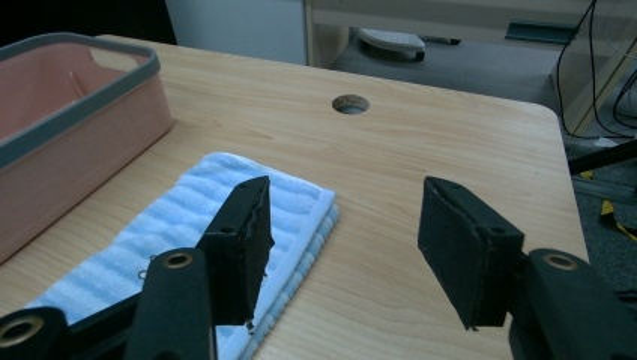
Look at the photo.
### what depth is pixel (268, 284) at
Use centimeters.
23.4 cm

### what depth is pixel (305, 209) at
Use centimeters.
27.5 cm

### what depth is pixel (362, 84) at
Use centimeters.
46.8 cm

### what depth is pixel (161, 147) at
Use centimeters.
37.4 cm

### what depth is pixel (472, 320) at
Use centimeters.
7.2 cm

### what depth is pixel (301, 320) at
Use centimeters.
22.8 cm

